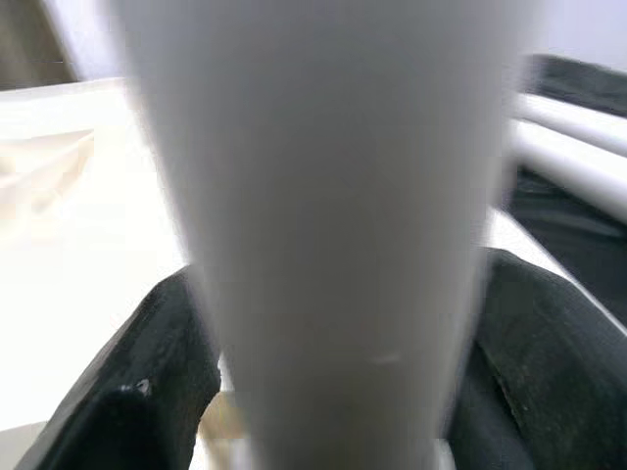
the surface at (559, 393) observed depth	0.06 m.
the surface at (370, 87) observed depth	0.04 m.
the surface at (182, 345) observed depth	0.07 m.
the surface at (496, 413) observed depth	0.07 m.
